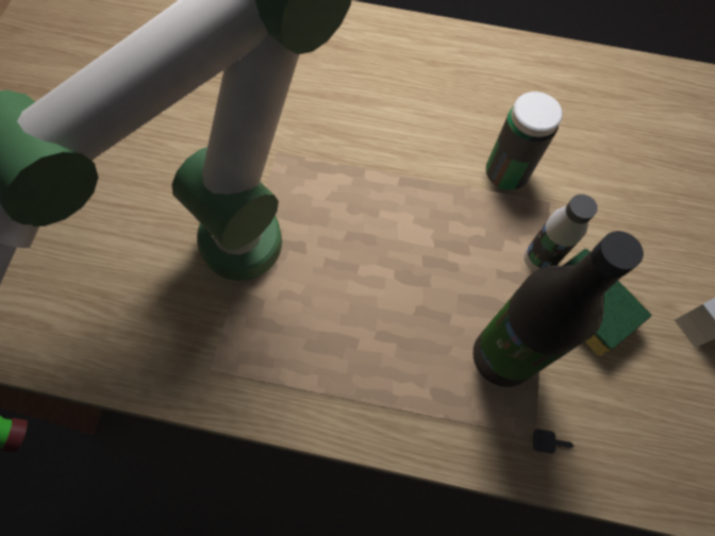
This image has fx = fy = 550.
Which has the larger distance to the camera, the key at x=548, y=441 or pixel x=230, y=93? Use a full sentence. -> In terms of distance to the camera, between the key at x=548, y=441 and pixel x=230, y=93 the larger belongs to the key at x=548, y=441.
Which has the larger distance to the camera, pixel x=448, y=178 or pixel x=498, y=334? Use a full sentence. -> In terms of distance to the camera, between pixel x=448, y=178 and pixel x=498, y=334 the larger belongs to pixel x=448, y=178.
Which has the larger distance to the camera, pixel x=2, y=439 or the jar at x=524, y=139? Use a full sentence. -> In terms of distance to the camera, between pixel x=2, y=439 and the jar at x=524, y=139 the larger belongs to the jar at x=524, y=139.
